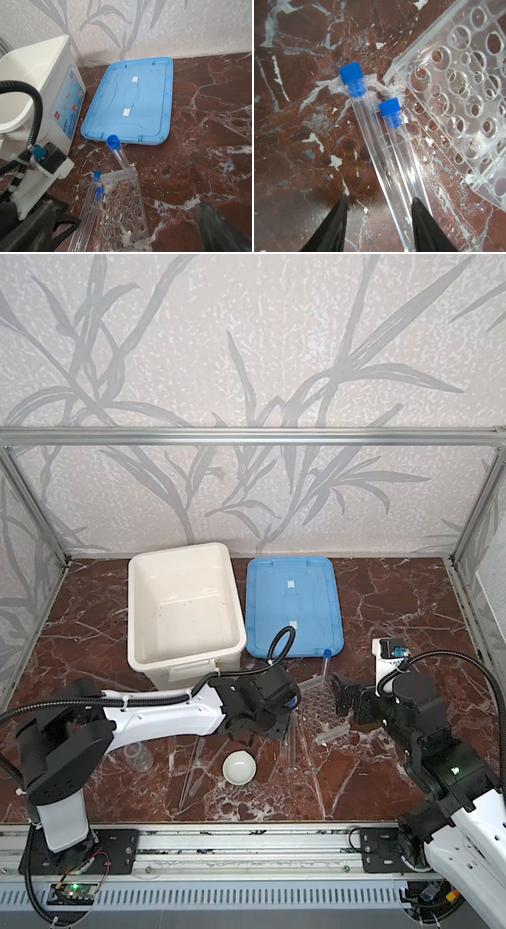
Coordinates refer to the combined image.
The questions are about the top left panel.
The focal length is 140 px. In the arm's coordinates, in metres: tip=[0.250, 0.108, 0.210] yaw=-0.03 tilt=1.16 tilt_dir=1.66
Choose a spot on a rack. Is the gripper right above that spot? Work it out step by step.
Rack: pixel (121, 215)
Spot straight below the gripper: (151, 232)
Offset right in the image ≈ -0.054 m
Offset up in the image ≈ 0.026 m
Image right, in the arm's axes = (cos(yaw), sin(yaw)) = (cos(-0.03), sin(-0.03)) = (1.000, -0.030)
Image up, in the arm's axes = (-sin(yaw), cos(yaw)) = (0.030, 1.000)
Move = offset right · image right + offset up · image up = -0.054 · (1.000, -0.030) + 0.026 · (0.030, 1.000) = (-0.053, 0.028) m
Goal = tip + move = (0.250, 0.108) + (-0.053, 0.028) = (0.197, 0.136) m
Distance to move = √((-0.053)² + 0.028²) = 0.060 m
Lined up (within 0.02 m)? 0.060 ≥ 0.02, so no
